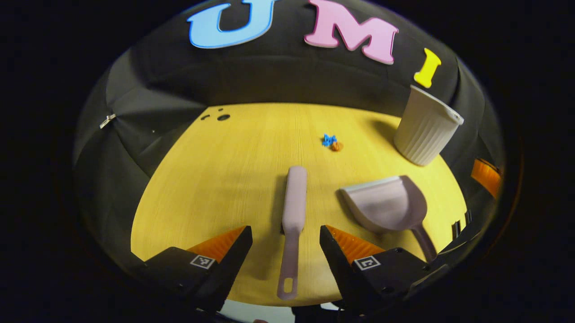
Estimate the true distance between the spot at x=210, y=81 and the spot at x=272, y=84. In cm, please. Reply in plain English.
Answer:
About 25.6 centimeters, straight-line.
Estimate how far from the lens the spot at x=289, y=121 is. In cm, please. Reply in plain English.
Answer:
I'd say 47.5 centimeters.
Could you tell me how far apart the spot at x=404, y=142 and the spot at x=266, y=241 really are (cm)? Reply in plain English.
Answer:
Approximately 50.1 centimeters.
